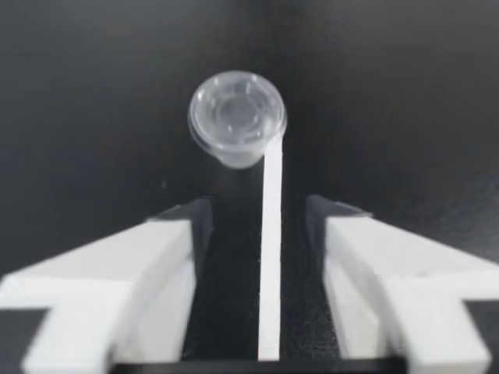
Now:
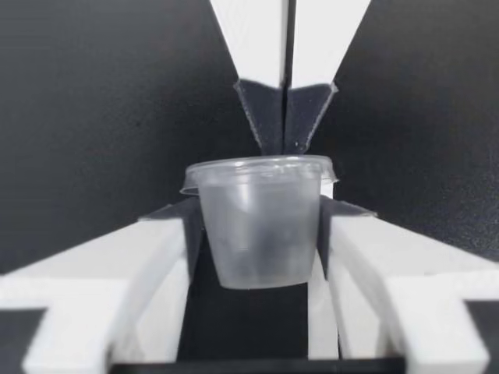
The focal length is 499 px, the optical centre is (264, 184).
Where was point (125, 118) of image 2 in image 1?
[148, 90]
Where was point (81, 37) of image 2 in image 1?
[118, 37]
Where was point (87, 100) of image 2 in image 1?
[123, 78]
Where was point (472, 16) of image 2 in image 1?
[377, 32]
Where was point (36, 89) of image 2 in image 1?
[88, 70]
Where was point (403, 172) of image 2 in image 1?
[326, 127]
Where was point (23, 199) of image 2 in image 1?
[82, 138]
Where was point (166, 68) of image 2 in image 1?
[175, 59]
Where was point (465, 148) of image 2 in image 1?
[365, 114]
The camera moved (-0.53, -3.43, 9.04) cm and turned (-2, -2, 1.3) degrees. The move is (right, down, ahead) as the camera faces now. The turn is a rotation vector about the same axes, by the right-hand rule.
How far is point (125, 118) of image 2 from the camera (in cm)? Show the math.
Same point in image 1: (148, 90)
Lens distortion: small
Without the rotation = (148, 90) rotated by (2, 2, -1.3) degrees = (163, 75)
Parallax in y = 75 - 118 = -43 px
Pixels from centre = 75 - 184 = -109 px
Depth = (focal length * move down - pixels from centre * move ahead) / parallax = (499 * (-3.43) - (-109) * 9.04) / (-43) = (-1711.57 - (-985.36)) / (-43) = -726.21 / (-43) = 16.9 cm
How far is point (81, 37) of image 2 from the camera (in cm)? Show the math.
Same point in image 1: (118, 37)
Lens distortion: small
Without the rotation = (118, 37) rotated by (2, 2, -1.3) degrees = (132, 23)
Parallax in x = 132 - 81 = 51 px
Pixels from centre = 132 - 264 = -132 px
Depth = (focal length * move right - pixels from centre * move ahead) / parallax = (499 * (-0.53) - (-132) * 9.04) / 51 = (-264.47 - (-1193.28)) / 51 = 928.81 / 51 = 18.2 cm
